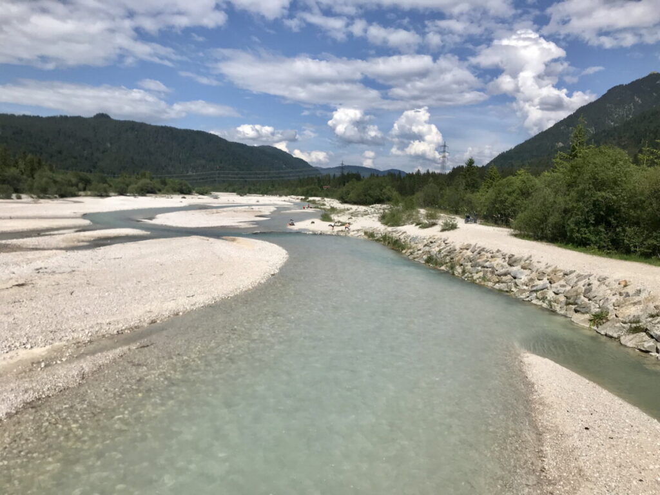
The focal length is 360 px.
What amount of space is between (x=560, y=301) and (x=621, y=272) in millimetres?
3322

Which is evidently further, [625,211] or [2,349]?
[625,211]

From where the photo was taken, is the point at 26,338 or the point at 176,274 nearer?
the point at 26,338

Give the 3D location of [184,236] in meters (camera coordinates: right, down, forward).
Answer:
(-15.57, -1.14, 38.62)

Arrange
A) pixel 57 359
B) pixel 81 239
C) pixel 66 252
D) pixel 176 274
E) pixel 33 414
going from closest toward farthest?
pixel 33 414
pixel 57 359
pixel 176 274
pixel 66 252
pixel 81 239

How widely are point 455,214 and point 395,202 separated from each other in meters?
11.0

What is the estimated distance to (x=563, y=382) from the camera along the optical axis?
1166 centimetres

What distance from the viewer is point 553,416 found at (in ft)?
32.6

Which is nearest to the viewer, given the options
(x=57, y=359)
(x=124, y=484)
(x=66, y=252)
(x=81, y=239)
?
(x=124, y=484)

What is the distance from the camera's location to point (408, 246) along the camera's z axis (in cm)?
3853

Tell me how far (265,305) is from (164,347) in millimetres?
5946

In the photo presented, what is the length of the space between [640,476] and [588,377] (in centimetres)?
522

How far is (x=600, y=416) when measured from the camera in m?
9.66

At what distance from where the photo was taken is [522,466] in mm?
8055

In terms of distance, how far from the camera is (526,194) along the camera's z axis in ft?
140

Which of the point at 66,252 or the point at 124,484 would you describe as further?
the point at 66,252

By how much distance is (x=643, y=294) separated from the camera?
52.6 feet

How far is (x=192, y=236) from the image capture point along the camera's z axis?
126ft

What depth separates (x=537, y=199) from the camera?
106 ft

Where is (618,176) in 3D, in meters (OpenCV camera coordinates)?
(20.01, -4.94, 25.02)

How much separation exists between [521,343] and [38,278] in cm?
2407

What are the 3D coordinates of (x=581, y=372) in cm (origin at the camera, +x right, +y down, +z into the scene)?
(876, 436, 1255)

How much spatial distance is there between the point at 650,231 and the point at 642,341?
39.2 feet
